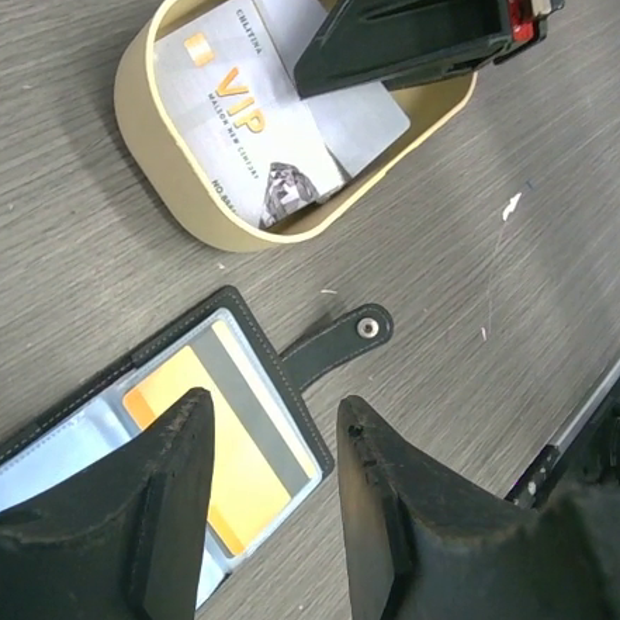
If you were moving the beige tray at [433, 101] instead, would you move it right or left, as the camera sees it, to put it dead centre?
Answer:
left
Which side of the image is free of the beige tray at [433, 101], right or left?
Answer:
left
